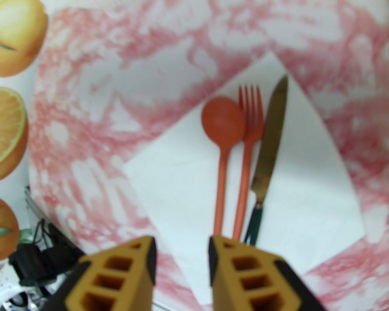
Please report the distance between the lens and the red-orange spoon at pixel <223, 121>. 6.3 inches
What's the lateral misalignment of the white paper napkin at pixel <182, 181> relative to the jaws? left 0.1 inches
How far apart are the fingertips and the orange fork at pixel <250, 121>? 4.5 inches
